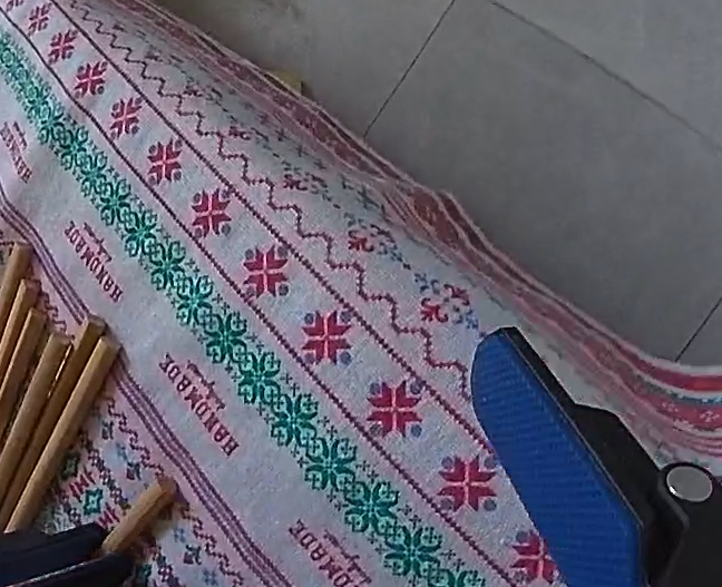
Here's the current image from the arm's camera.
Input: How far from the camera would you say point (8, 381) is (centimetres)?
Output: About 25.0 centimetres.
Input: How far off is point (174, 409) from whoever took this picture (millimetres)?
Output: The depth is 216 millimetres.
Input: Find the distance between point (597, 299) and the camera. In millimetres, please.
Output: Estimated at 457 millimetres.
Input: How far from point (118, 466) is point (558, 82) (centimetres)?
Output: approx 38.9 centimetres
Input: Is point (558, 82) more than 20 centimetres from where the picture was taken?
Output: yep
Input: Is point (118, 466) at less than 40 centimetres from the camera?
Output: yep
